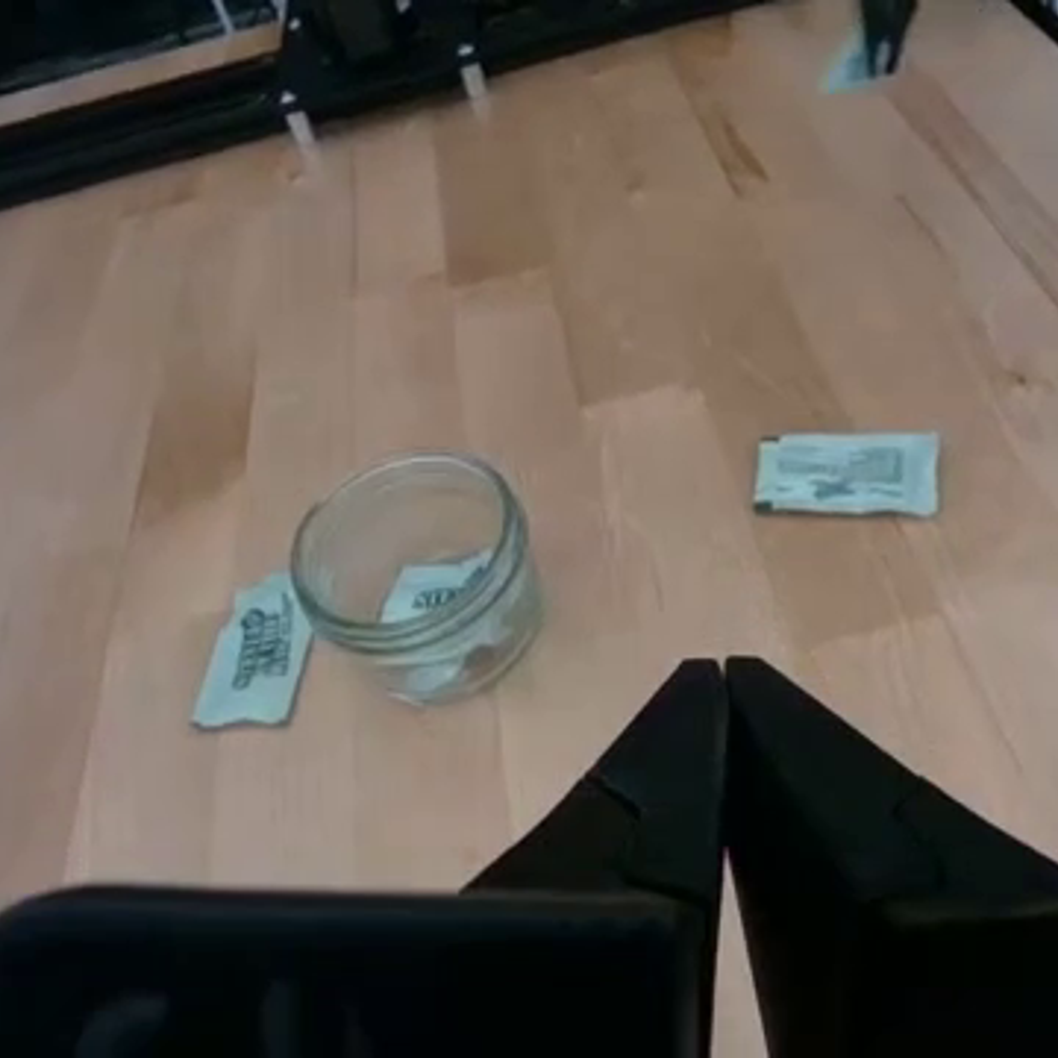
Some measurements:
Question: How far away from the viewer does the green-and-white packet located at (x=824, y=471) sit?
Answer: ~33.2 centimeters.

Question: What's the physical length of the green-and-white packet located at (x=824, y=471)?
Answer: ~6.1 centimeters.

